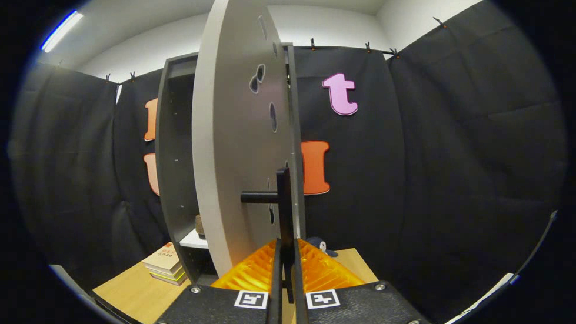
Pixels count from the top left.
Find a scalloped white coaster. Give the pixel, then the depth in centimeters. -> scalloped white coaster not found
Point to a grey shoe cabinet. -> 176,164
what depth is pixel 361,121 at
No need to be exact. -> 88 centimetres
